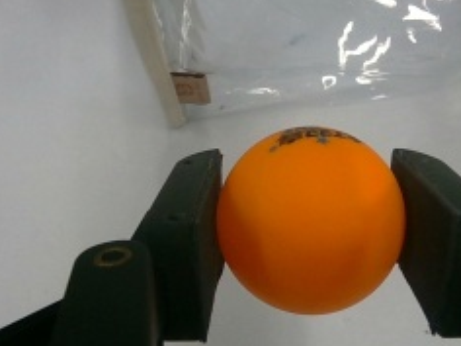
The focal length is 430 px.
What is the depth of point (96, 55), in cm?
27.8
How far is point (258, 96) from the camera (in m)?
0.27
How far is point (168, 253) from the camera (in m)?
0.08
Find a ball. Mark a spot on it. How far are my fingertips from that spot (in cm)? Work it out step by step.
Where the fingertips would meet: at (310, 218), depth ≈ 11.2 cm
Ball: at (309, 206), depth ≈ 8.7 cm
Ahead = object depth − fingertip depth = 8.7 − 11.2 = -2.5 cm
Right of the fingertips ≈ -0.2 cm
Down from the fingertips ≈ -0.4 cm
Straight-line distance = √(ahead² + right² + down²) = √((-2.5)² + (-0.2)² + (-0.4)²) = 2.5 cm
